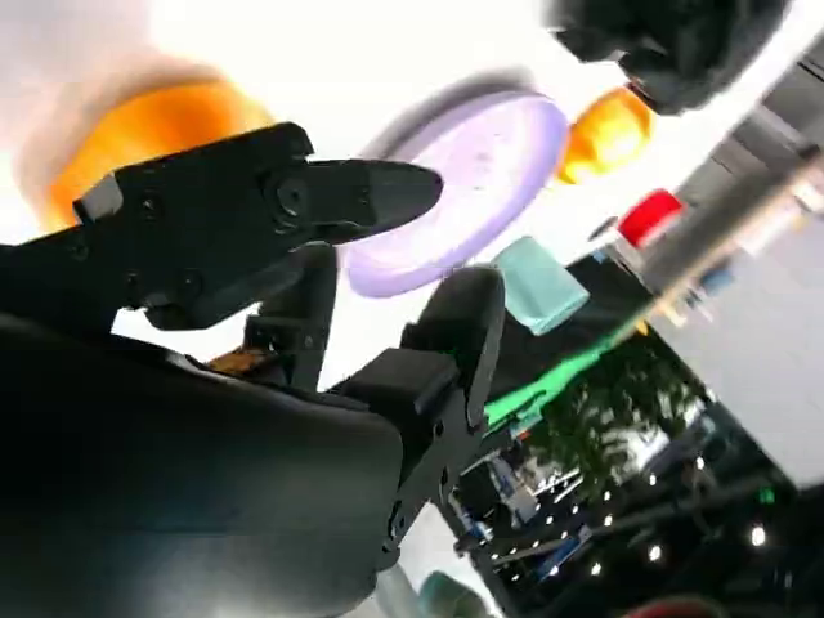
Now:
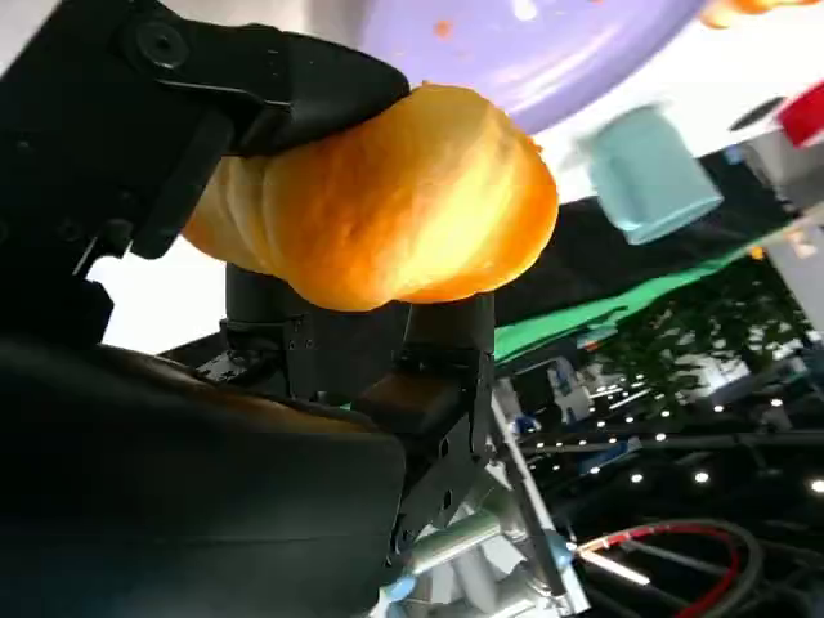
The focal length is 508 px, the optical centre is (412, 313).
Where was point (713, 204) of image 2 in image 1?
[586, 297]
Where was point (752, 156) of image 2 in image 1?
[615, 254]
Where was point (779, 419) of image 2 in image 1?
[707, 479]
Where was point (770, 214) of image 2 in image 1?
[637, 297]
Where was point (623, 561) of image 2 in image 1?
out of view
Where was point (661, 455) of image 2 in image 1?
[613, 539]
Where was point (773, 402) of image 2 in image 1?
[697, 463]
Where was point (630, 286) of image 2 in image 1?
[543, 372]
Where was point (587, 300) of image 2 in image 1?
[510, 390]
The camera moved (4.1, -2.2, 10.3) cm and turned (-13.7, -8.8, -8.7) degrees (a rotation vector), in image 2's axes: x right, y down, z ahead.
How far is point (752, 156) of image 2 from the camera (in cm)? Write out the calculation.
In image 1: (615, 254)
Lens distortion: small
Corrected for the turn = (615, 254) rotated by (13.7, 8.8, 8.7) degrees = (744, 158)
Disparity in x = 744 − 752 = -8 px, too small to triangulate
Depth ≈ 94.3 cm
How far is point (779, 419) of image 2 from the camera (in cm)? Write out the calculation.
In image 1: (707, 479)
Lens distortion: small
Corrected for the turn = (707, 479) rotated by (13.7, 8.8, 8.7) degrees = (778, 412)
Disparity in y = 412 − 419 = -7 px, too small to triangulate
Depth ≈ 388.2 cm
